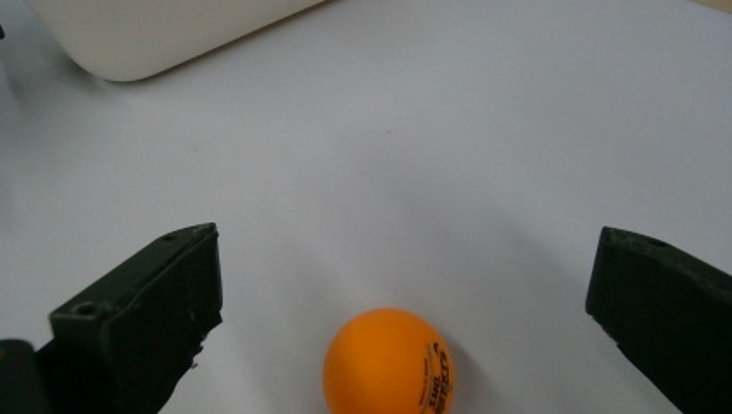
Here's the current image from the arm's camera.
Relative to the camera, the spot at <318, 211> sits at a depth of 17.6 centimetres.
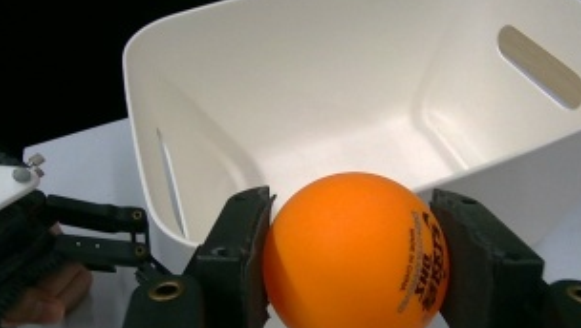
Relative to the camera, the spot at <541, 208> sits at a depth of 23.5 centimetres.
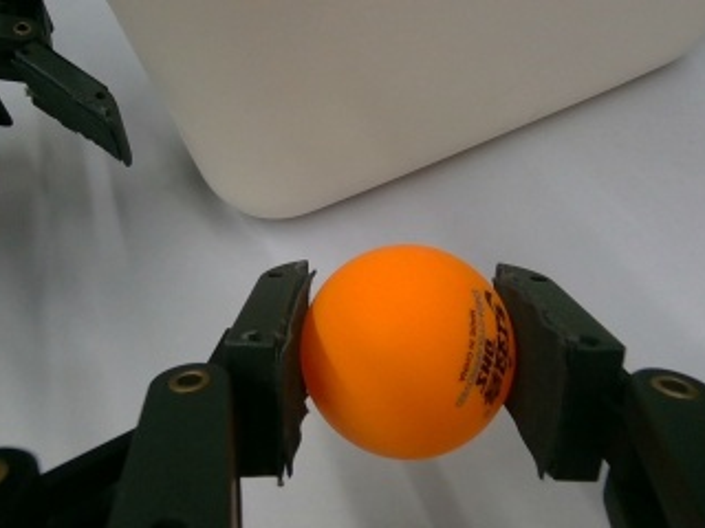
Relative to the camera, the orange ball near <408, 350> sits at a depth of 6.4 centimetres.
